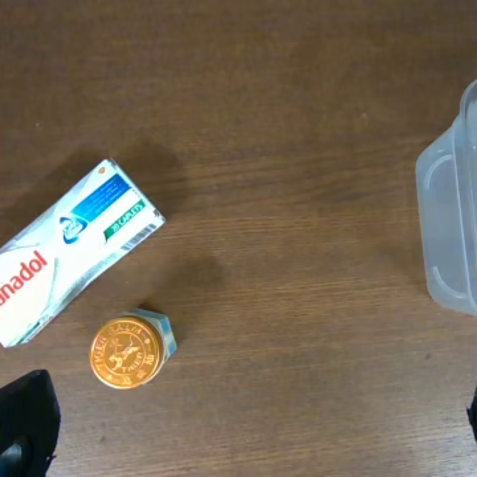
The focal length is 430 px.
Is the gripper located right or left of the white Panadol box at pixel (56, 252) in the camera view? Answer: right
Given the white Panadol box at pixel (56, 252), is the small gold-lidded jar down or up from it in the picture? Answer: down
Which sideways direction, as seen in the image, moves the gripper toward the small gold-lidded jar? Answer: left
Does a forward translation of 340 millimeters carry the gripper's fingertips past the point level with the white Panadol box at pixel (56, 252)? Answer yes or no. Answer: yes
